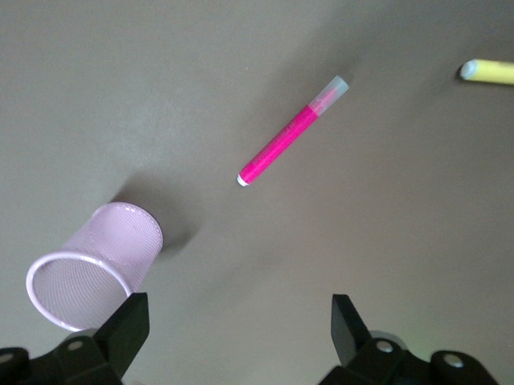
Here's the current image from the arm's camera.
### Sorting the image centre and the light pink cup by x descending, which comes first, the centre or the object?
the centre

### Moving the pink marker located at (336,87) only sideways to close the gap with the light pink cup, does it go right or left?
left

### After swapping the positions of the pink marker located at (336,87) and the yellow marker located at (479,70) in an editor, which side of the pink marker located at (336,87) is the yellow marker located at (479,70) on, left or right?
left

